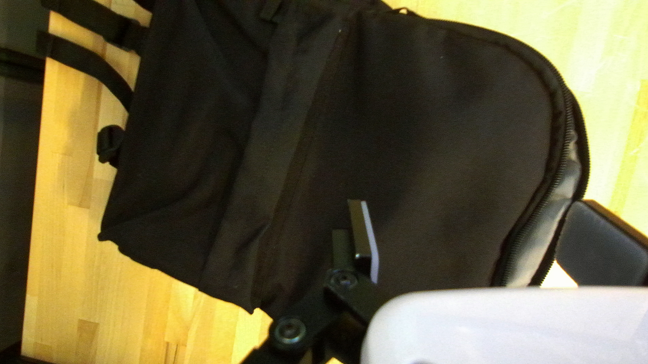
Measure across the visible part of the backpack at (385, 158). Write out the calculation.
Actual size ≈ 42.4 cm
Endpoints: (99, 158), (588, 158)
Size in the image = 588 - 99 = 489 px
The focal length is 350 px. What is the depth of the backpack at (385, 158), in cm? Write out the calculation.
Distance from the camera = focal length × actual size / size in the image = 350 × 42.4 / 489 = 30.3 cm
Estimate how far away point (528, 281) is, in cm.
26.9
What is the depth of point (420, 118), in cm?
29.4
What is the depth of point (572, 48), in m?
0.33
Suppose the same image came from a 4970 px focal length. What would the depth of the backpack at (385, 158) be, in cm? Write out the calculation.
Distance from the camera = focal length × actual size / size in the image = 4970 × 42.4 / 489 = 430.9 cm
